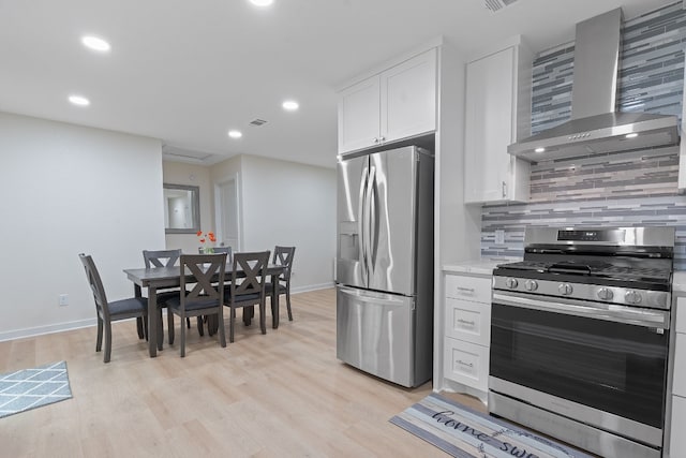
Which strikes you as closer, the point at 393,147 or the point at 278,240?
the point at 393,147

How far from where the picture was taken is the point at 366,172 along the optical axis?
2621 millimetres

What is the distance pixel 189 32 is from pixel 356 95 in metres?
1.35

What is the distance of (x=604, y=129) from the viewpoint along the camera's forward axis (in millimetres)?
1815

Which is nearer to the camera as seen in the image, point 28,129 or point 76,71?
point 76,71

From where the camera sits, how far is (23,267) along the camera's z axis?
3695 mm

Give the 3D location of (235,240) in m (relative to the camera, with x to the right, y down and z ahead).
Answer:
(-2.00, 0.22, 6.00)

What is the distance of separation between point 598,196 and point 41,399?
4.15 metres

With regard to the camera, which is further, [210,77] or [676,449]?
[210,77]

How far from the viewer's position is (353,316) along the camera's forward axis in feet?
8.93

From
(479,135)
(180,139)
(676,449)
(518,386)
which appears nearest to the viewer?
(676,449)

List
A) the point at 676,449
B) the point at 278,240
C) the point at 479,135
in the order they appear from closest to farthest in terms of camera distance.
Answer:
the point at 676,449
the point at 479,135
the point at 278,240

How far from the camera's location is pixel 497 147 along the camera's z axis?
2.42 meters

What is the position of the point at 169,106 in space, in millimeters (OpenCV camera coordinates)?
(-1852, -1308, 3469)

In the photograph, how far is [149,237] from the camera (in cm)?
451

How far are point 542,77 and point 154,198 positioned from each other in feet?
15.5

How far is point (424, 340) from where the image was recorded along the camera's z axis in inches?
97.4

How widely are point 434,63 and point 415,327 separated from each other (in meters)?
1.91

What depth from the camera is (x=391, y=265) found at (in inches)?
96.6

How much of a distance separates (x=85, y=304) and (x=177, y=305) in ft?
5.82

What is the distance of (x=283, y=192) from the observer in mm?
6156

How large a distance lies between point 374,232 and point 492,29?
162cm

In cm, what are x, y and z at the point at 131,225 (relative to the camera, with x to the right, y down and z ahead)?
(-285, -4, 437)
